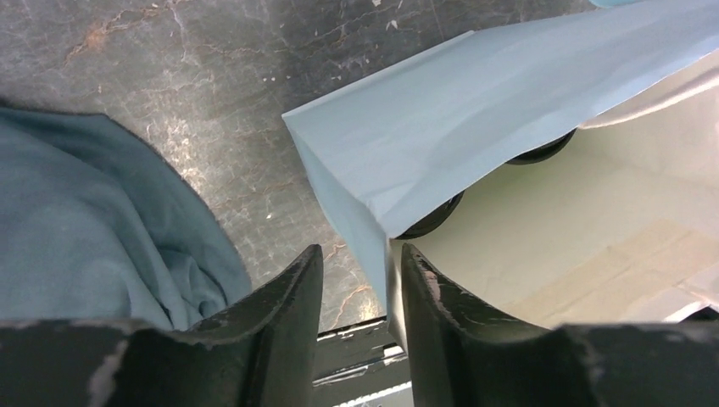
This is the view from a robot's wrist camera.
> In the direction the fingers point, how far is the blue-grey cloth at pixel x=118, y=250 ahead of the jaws? In centimetres, please.
5.1 cm
> For the blue-grey cloth at pixel x=118, y=250, what's the left/right correction for the gripper? In centimetres, please.
Left: 16.3 cm
